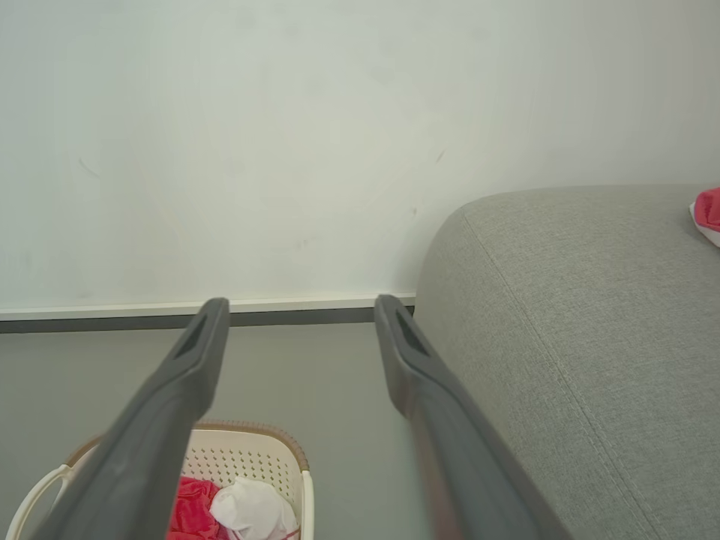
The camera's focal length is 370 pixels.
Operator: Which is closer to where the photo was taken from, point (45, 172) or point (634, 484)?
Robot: point (634, 484)
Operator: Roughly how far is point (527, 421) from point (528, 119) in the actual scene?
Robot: around 48.3 cm
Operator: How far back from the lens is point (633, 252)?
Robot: around 37.6 cm
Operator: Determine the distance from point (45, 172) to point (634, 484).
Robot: around 84.7 cm
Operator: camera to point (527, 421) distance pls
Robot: around 30.3 cm
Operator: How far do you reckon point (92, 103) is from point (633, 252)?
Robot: around 72.9 cm
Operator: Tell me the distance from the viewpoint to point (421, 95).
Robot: around 58.1 cm
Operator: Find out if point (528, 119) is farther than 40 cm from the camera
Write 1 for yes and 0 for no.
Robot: 1
